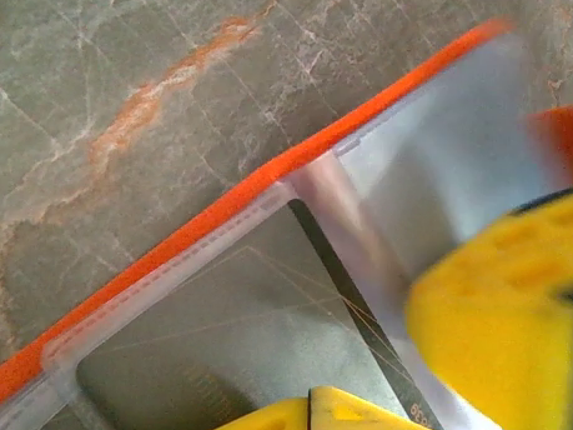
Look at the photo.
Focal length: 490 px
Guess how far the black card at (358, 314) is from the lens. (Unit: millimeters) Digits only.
112
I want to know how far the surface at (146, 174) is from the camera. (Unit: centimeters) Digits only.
9.9
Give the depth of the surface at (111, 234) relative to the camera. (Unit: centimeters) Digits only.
9.3
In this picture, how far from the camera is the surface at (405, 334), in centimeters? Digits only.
12.0
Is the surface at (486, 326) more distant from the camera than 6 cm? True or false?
True
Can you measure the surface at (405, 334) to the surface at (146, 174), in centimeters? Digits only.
7.2
